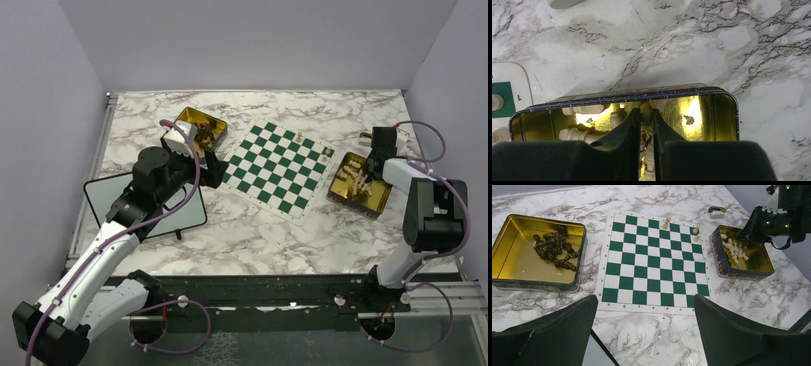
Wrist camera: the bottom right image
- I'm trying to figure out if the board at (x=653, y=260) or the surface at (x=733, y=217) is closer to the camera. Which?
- The board at (x=653, y=260).
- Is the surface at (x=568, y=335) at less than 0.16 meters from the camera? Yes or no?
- Yes.
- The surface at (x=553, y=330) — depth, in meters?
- 0.083 meters.
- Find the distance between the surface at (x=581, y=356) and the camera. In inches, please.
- 4.6 inches.
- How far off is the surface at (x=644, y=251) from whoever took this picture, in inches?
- 19.1 inches.
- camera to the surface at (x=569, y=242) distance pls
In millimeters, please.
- 438 millimeters.
